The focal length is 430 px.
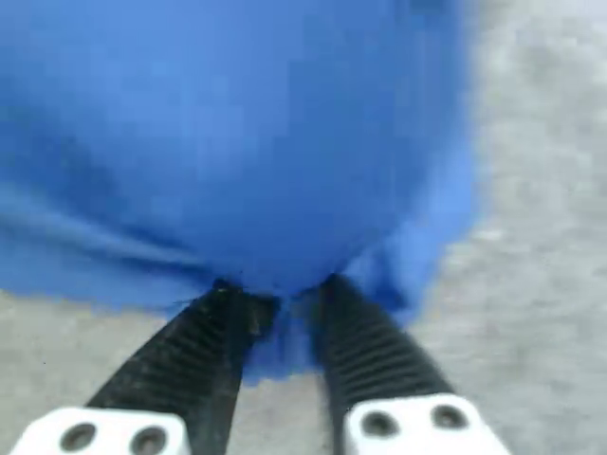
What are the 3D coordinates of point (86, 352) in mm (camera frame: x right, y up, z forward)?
(-64, -39, 131)

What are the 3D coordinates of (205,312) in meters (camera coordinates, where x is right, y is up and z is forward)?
(-0.024, -0.023, 0.110)

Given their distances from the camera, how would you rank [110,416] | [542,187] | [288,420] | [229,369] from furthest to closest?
[288,420], [542,187], [229,369], [110,416]

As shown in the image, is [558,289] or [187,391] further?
[558,289]

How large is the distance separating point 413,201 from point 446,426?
58mm

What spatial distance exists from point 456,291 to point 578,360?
0.159 ft

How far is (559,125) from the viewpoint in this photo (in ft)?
0.374

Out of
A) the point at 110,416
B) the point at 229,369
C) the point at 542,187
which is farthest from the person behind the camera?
the point at 542,187

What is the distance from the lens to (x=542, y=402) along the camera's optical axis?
14.1 centimetres

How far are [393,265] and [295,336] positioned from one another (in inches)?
1.41

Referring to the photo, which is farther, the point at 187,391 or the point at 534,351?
the point at 534,351

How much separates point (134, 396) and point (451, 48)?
104mm

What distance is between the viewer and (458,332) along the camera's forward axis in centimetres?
13.2

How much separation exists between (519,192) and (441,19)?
0.051 meters

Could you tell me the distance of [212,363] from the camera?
0.307 feet

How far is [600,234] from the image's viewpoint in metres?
0.124

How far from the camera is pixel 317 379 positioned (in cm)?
13.3

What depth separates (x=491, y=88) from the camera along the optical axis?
0.111 m

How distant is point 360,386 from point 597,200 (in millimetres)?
88

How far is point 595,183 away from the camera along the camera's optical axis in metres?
0.119

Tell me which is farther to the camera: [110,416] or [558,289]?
[558,289]

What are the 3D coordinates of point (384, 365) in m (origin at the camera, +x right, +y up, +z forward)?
(0.018, -0.031, 0.093)

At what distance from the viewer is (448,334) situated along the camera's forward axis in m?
0.132
